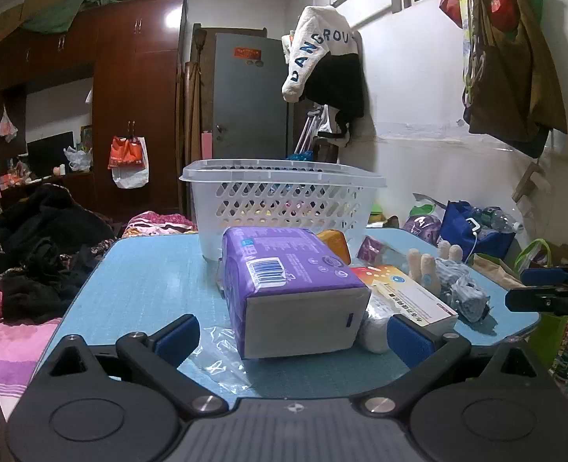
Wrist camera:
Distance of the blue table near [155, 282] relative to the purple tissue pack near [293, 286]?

22.3 cm

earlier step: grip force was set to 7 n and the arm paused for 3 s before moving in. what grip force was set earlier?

7 n

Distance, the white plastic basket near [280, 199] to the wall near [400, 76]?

118.9 cm

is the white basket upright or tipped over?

the white basket is standing upright on the table.

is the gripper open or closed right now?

it's open

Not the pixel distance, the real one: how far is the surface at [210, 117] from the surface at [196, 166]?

247.9 cm

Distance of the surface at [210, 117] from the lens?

264.9 cm

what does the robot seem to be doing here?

reaching to grasp a purple and white pack

